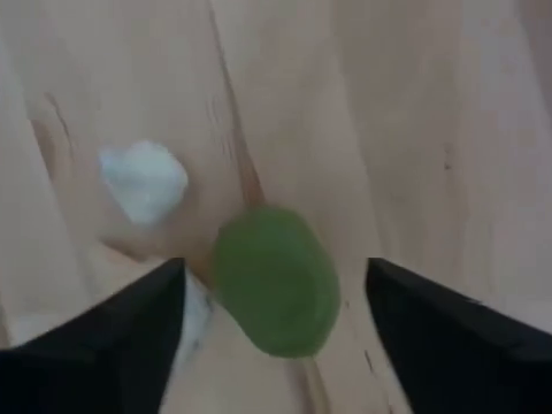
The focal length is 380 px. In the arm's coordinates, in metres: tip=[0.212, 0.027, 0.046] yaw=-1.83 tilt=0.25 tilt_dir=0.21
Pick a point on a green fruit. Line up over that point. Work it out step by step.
Green fruit: pixel (277, 282)
Where the gripper would land: (282, 253)
Offset right in the image: about -0.002 m
Offset up in the image: about -0.010 m
Image right, in the arm's axes = (cos(yaw), sin(yaw)) = (cos(-1.83), sin(-1.83)) = (-0.256, -0.967)
Image up, in the arm's axes = (-sin(yaw), cos(yaw)) = (0.967, -0.256)
Move = offset right * image right + offset up * image up = -0.002 * (-0.256, -0.967) + (-0.010) * (0.967, -0.256) = (-0.009, 0.004) m
Target = tip + move = (0.212, 0.027) + (-0.009, 0.004) = (0.203, 0.031) m
Length of the move = sqrt((-0.009)^2 + 0.004^2) = 0.010 m
Lined up already (within 0.02 m)? 0.010 < 0.02, so yes
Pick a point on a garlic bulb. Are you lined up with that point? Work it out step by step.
Garlic bulb: pixel (144, 178)
Where the gripper would land: (282, 253)
Offset right in the image: about -0.054 m
Offset up in the image: about 0.025 m
Image right, in the arm's axes = (cos(yaw), sin(yaw)) = (cos(-1.83), sin(-1.83)) = (-0.256, -0.967)
Image up, in the arm's axes = (-sin(yaw), cos(yaw)) = (0.967, -0.256)
Move = offset right * image right + offset up * image up = -0.054 * (-0.256, -0.967) + 0.025 * (0.967, -0.256) = (0.038, 0.046) m
Target = tip + move = (0.212, 0.027) + (0.038, 0.046) = (0.250, 0.073) m
Length of the move = sqrt(0.038^2 + 0.046^2) = 0.060 m
Lined up (within 0.02 m)? 0.060 >= 0.02, so no
